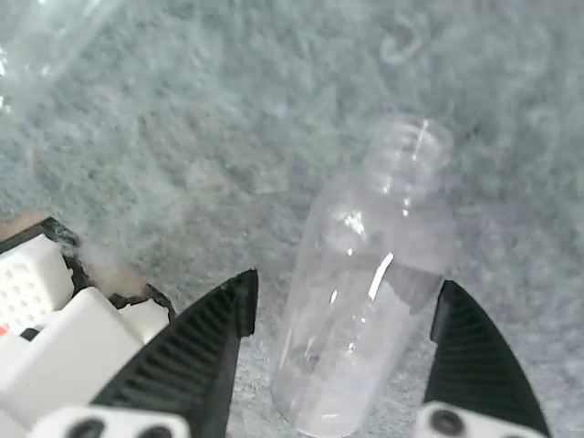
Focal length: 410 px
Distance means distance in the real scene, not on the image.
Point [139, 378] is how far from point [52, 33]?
roughly 0.118 metres
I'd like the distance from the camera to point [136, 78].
roughly 0.141 metres
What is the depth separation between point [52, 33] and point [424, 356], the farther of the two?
roughly 0.045 metres
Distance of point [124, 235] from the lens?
roughly 0.179 metres
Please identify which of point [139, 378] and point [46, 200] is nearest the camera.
point [139, 378]
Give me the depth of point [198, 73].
roughly 0.136 metres
